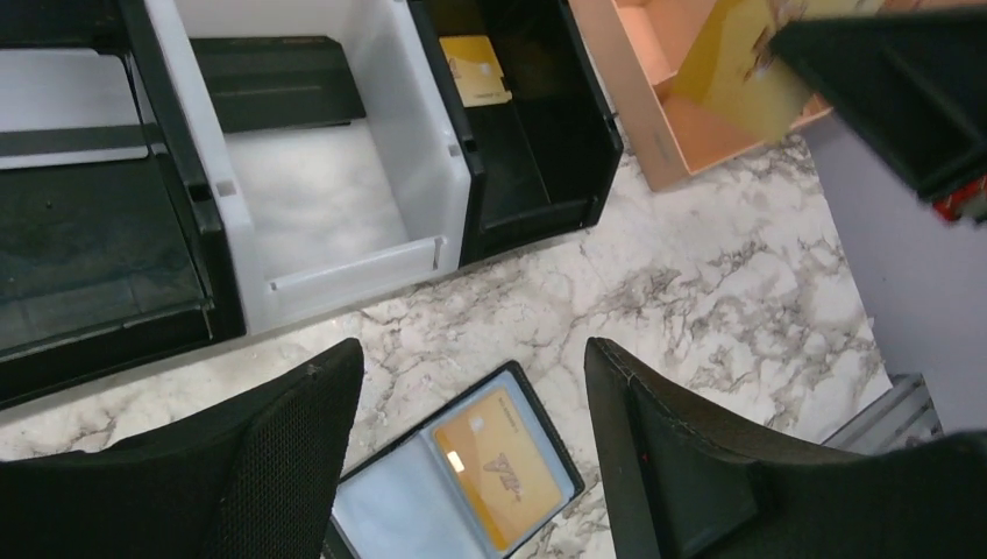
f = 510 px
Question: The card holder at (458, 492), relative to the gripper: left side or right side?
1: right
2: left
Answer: 2

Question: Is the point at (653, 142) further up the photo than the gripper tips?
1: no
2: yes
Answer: 2

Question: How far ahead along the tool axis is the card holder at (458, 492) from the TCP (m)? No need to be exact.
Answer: 0.02 m.

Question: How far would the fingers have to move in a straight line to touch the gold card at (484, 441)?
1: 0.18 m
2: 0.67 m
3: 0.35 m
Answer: 1

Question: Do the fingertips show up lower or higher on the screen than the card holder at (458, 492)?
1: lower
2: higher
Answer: 2

